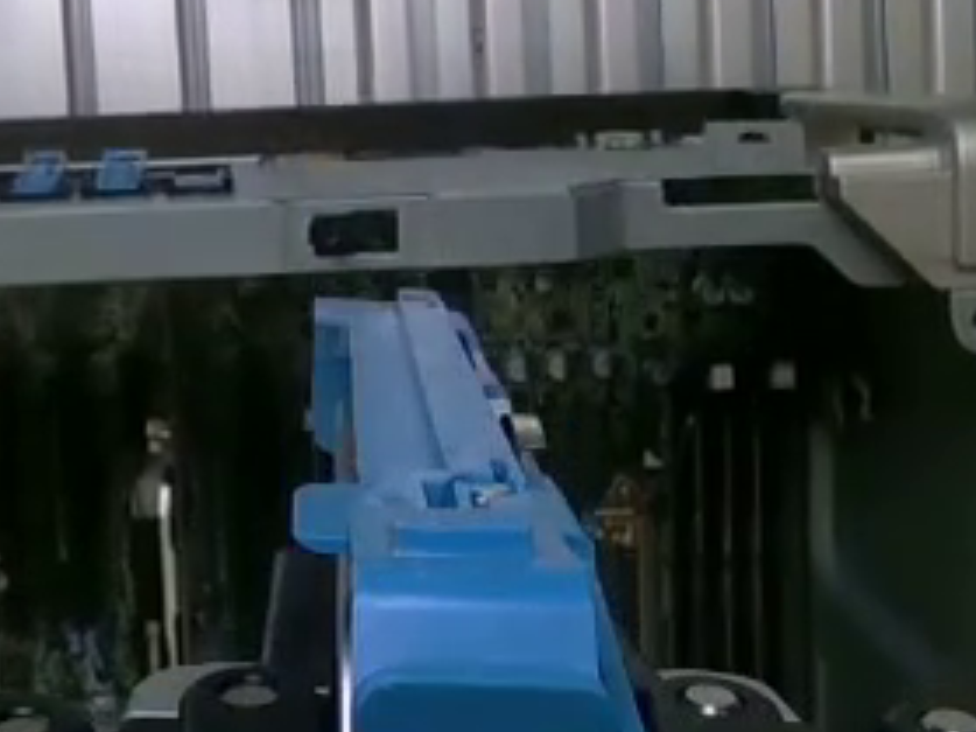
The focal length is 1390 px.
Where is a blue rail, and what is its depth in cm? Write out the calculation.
Position in the image: (481, 642)
Endpoints: (346, 661), (608, 614)
Apparent span = sqrt((608 - 346)^2 + (661 - 614)^2) = 266 px
True span: about 2.1 cm
Distance from the camera = focal length * true span / apparent span = 1390 * 2.1 / 266 = 11.0 cm
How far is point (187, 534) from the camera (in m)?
0.474
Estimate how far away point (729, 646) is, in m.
0.482
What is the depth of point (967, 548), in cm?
36.6
